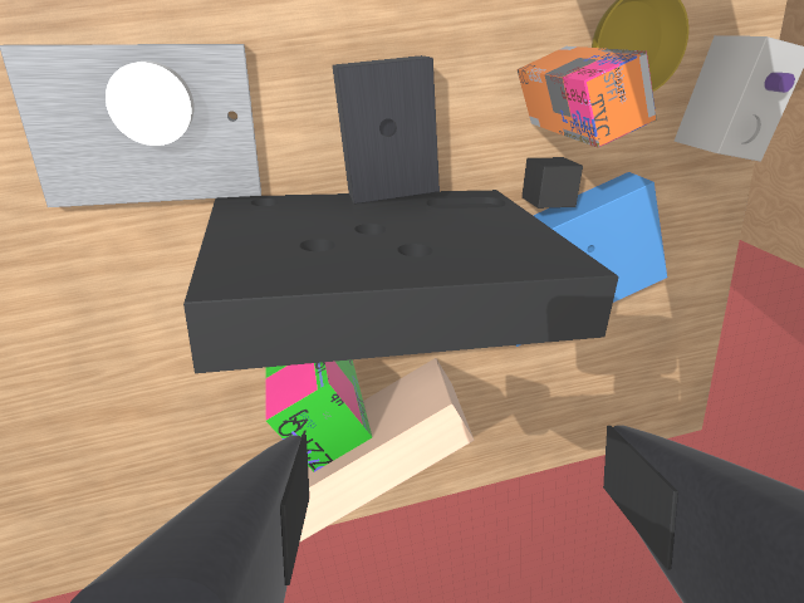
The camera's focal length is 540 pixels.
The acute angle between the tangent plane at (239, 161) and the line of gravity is 90 degrees.
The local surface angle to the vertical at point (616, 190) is 0 degrees.
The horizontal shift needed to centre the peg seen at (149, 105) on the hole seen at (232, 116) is 4.0 centimetres.
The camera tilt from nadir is 29 degrees.
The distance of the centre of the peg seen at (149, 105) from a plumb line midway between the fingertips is 11.2 centimetres.
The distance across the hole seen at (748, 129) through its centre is 1.7 centimetres.
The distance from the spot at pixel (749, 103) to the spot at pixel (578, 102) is 13.2 centimetres.
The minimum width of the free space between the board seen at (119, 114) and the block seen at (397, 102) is 4.6 centimetres.
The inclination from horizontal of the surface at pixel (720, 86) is 90 degrees.
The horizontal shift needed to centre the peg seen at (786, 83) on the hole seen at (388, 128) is 23.0 centimetres.
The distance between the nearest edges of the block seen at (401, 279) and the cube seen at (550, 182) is 1.8 centimetres.
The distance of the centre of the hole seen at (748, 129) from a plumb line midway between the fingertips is 25.0 centimetres.
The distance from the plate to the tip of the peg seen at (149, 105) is 1.2 centimetres.
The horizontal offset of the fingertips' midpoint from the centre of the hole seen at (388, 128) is 5.0 centimetres.
